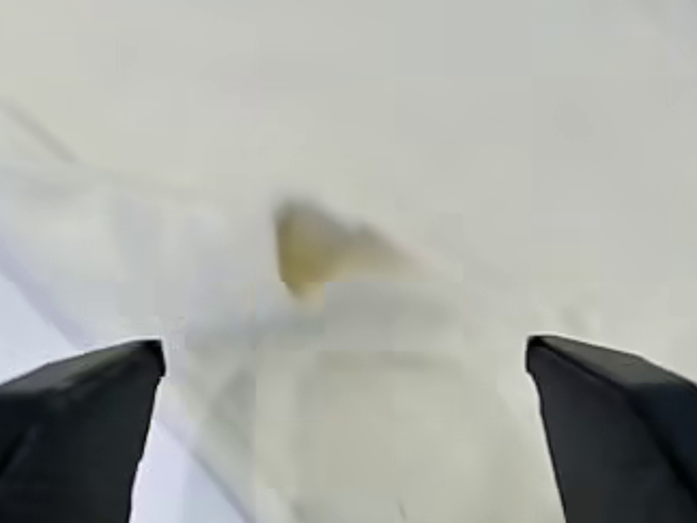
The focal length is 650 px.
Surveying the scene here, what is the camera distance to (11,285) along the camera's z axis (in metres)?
0.162

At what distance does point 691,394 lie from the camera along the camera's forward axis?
66mm

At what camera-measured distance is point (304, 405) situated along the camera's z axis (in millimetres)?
152

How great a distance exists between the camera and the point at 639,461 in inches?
2.47

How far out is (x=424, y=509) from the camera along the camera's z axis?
0.144 metres

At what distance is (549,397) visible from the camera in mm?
91
